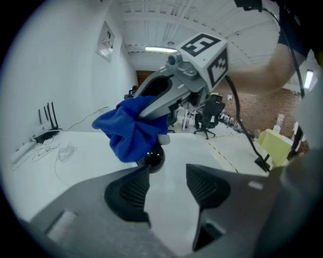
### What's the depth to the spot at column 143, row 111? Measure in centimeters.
The depth is 13.0 cm.

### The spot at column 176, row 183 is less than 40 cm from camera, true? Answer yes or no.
Yes.

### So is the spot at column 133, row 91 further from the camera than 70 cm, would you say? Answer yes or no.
Yes.

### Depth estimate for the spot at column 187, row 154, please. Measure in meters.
Roughly 0.273 m.

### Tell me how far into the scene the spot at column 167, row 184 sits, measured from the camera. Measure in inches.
Depth: 6.4 in.

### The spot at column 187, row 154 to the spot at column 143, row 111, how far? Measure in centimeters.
Approximately 23.1 cm.

